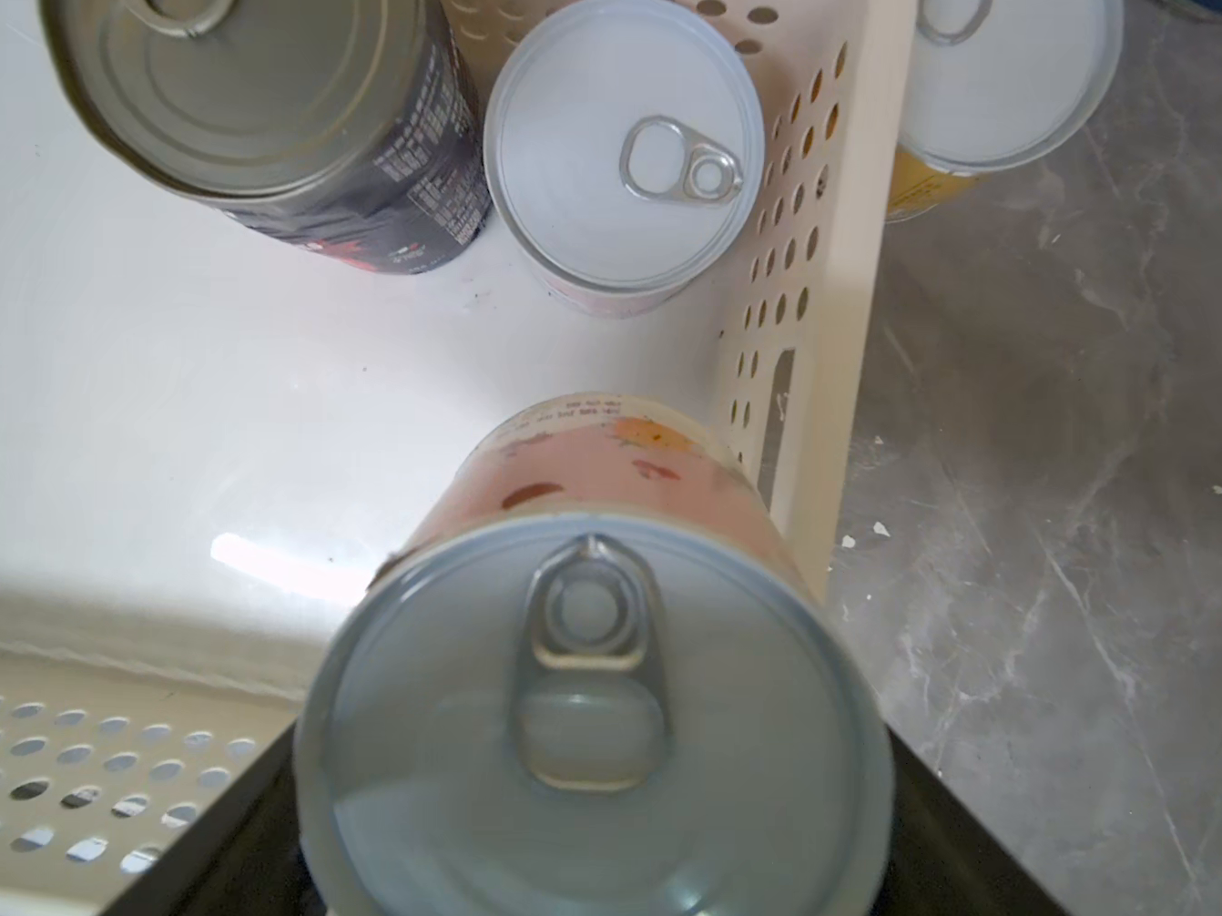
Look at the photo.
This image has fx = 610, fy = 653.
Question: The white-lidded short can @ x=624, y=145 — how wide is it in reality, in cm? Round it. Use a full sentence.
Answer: The breadth of the white-lidded short can @ x=624, y=145 is about 7 cm.

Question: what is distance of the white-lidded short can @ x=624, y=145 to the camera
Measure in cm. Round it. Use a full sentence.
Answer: The white-lidded short can @ x=624, y=145 lies at roughly 17 cm from the camera.

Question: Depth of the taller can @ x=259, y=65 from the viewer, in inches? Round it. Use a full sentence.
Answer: The depth of the taller can @ x=259, y=65 is 5 in.

